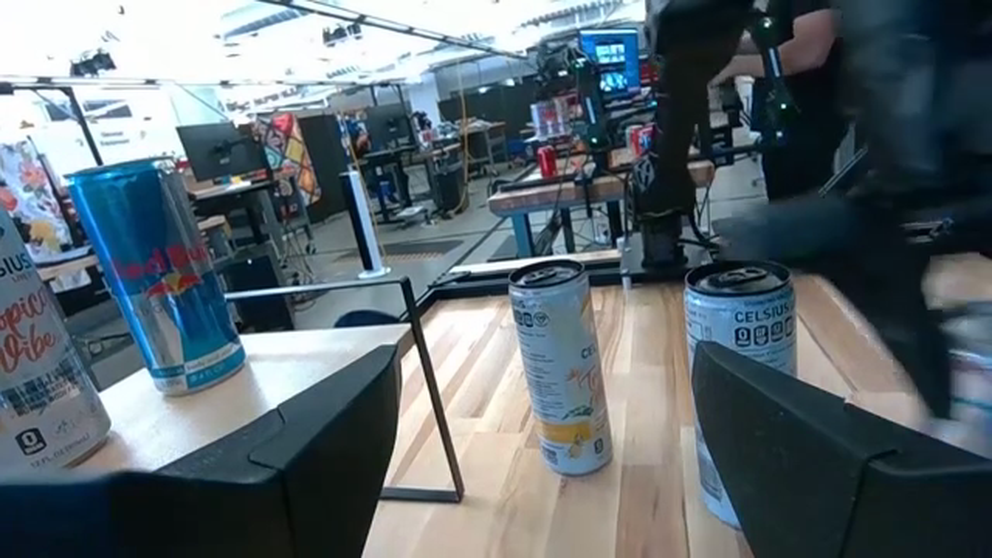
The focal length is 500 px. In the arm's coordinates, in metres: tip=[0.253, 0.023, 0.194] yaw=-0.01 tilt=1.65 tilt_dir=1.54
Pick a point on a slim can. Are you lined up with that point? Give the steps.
Slim can: at (53, 413)
Going straight down, the gripper lands: below the picture
Error right in the picture ≈ -0.233 m
Error up in the picture ≈ 0.112 m
Picture right, in the arm's axes = (cos(yaw), sin(yaw)) = (cos(-0.01), sin(-0.01)) = (1.000, -0.010)
Picture up, in the arm's axes = (-sin(yaw), cos(yaw)) = (0.010, 1.000)
Move = error right × picture right + error up × picture up = -0.233 × (1.000, -0.010) + 0.112 × (0.010, 1.000) = (-0.232, 0.114) m
New position = tip + move = (0.253, 0.023) + (-0.232, 0.114) = (0.021, 0.137) m
Distance to move = √((-0.232)² + 0.114²) = 0.258 m
Lined up (within 0.02 m)? 0.258 ≥ 0.02, so no
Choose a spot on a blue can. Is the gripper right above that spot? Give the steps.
Blue can: at (129, 194)
Going straight down, the gripper lands: below the picture
Error right in the picture ≈ -0.202 m
Error up in the picture ≈ 0.170 m
Picture right, in the arm's axes = (cos(yaw), sin(yaw)) = (cos(-0.01), sin(-0.01)) = (1.000, -0.010)
Picture up, in the arm's axes = (-sin(yaw), cos(yaw)) = (0.010, 1.000)
Move = error right × picture right + error up × picture up = -0.202 × (1.000, -0.010) + 0.170 × (0.010, 1.000) = (-0.200, 0.172) m
New position = tip + move = (0.253, 0.023) + (-0.200, 0.172) = (0.053, 0.195) m
Distance to move = √((-0.200)² + 0.172²) = 0.264 m
Lined up (within 0.02 m)? 0.264 ≥ 0.02, so no
